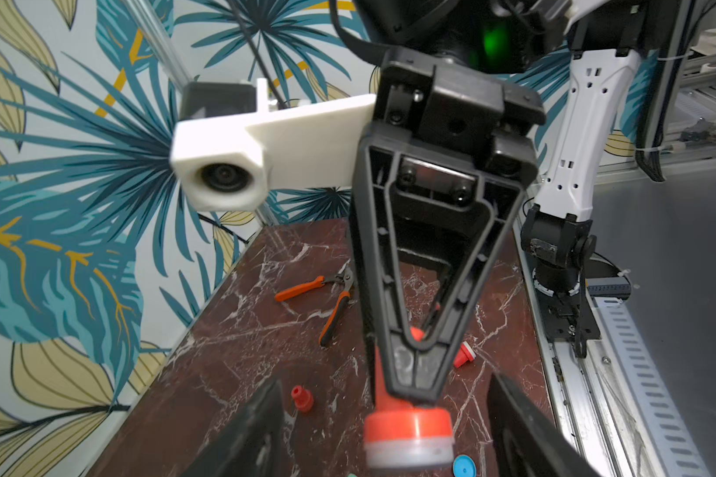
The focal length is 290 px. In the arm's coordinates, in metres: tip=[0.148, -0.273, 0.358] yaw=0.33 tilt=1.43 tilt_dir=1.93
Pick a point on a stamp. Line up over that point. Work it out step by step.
Stamp: at (406, 430)
Going straight down, the gripper lands at: (385, 385)
Gap right in the picture ~ 0.008 m
Gap up in the picture ~ -0.016 m
Picture right, in the arm's axes = (cos(yaw), sin(yaw)) = (cos(0.33), sin(0.33)) = (0.946, 0.324)
Picture up, in the arm's axes = (-sin(yaw), cos(yaw)) = (-0.324, 0.946)
Move = gap right * picture right + gap up * picture up = 0.008 * (0.946, 0.324) + (-0.016) * (-0.324, 0.946) = (0.013, -0.013) m
New position = tip + move = (0.148, -0.273) + (0.013, -0.013) = (0.161, -0.286) m
Length of the move = sqrt(0.013**2 + (-0.013)**2) = 0.018 m
Lined up before moving (within 0.02 m)? 0.018 < 0.02, so yes
